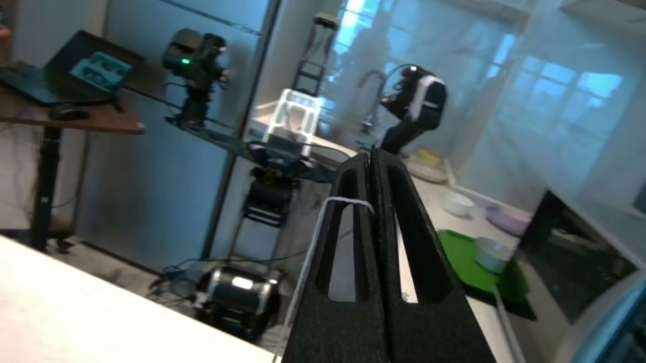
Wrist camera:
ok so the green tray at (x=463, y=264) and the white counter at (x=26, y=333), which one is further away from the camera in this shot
The green tray.

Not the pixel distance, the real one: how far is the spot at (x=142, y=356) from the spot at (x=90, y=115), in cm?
99.4 cm.

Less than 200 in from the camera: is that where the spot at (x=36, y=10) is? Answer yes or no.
Yes.

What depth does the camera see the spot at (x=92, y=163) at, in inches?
70.7 in.

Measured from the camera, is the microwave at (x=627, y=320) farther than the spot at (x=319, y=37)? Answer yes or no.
No.

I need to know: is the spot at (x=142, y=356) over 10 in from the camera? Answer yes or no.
Yes.

